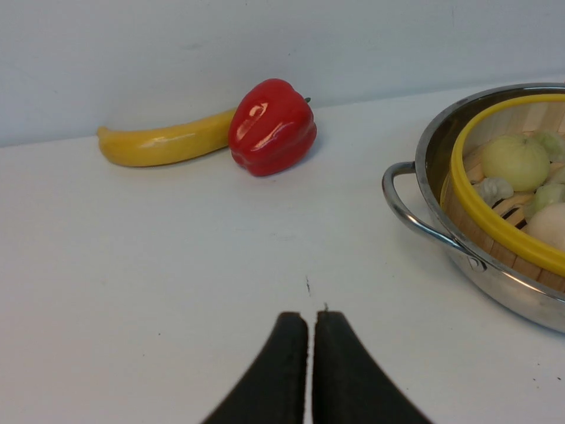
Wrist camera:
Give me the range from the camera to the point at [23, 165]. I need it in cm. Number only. 55.4
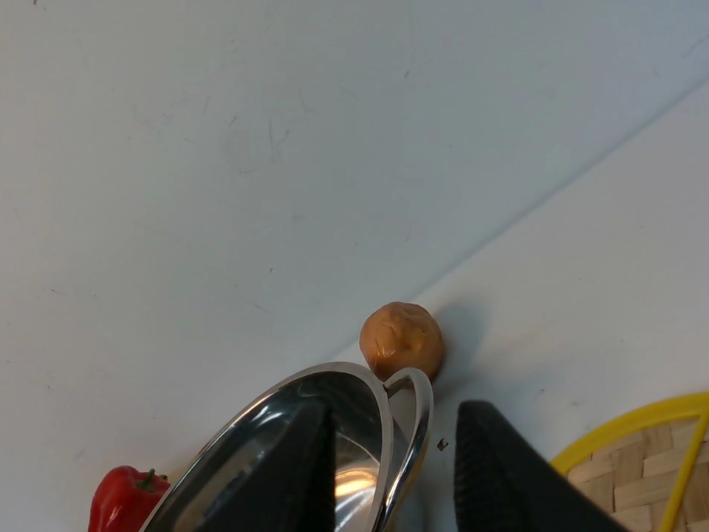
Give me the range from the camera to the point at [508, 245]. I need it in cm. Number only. 59.0
